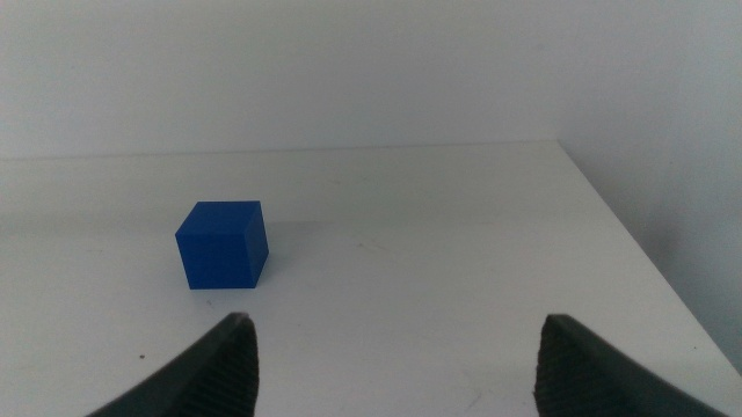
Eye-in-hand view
Ignore everything else; how wide is the blue cube? Don't use digits.
Answer:
Seven centimetres
How much distance separates the camera from the blue cube? Don't use digits.
Answer:
Thirty-nine centimetres
